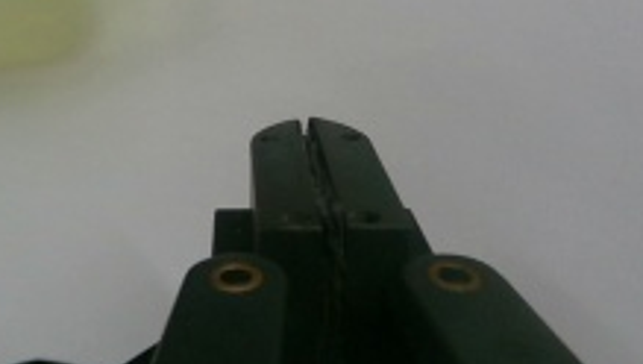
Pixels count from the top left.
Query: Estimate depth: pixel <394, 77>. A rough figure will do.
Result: 21 centimeters
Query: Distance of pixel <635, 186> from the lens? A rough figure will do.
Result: 19 centimeters
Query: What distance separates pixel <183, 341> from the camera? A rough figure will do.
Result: 6 centimeters
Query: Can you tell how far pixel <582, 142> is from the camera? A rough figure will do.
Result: 20 centimeters
